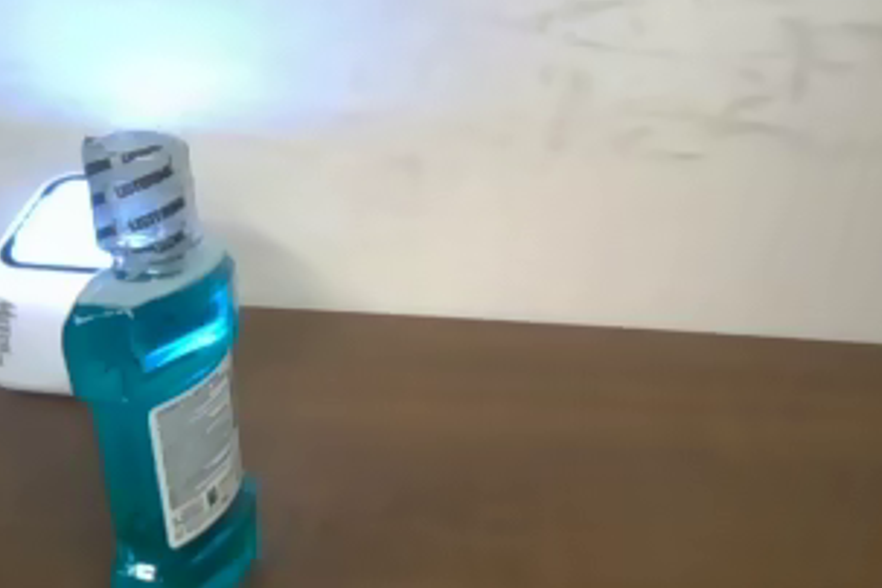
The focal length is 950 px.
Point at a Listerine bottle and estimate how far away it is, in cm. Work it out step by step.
Pixel: (152, 327)
Endpoints: (74, 389), (230, 375)
Size in the image = √((230 - 74)² + (389 - 375)²) = 157 px
Actual size ≈ 5.0 cm
Depth = focal length · actual size / size in the image = 950 · 5.0 / 157 = 30.3 cm
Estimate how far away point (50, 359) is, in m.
0.500
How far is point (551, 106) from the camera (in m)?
0.569
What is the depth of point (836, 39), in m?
0.546
